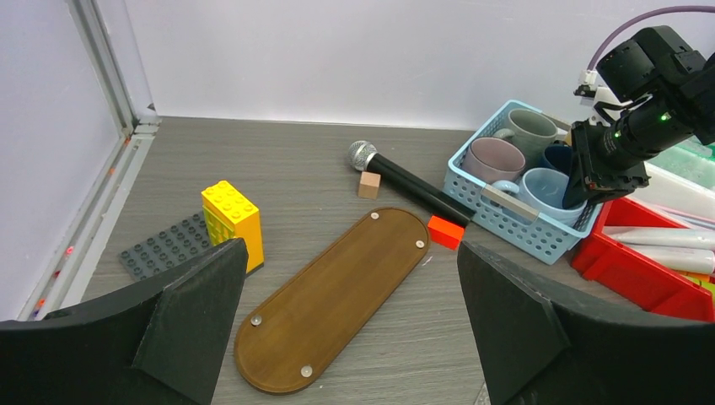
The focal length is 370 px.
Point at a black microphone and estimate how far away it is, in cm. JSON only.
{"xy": [368, 160], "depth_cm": 59.3}
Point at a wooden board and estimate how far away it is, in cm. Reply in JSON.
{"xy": [314, 314], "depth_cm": 40.9}
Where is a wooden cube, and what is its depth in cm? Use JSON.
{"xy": [368, 187], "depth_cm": 56.8}
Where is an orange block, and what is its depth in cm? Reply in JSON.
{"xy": [445, 232], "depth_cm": 52.3}
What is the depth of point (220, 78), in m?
0.65
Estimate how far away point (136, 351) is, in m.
0.07
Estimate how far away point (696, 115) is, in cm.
35.7
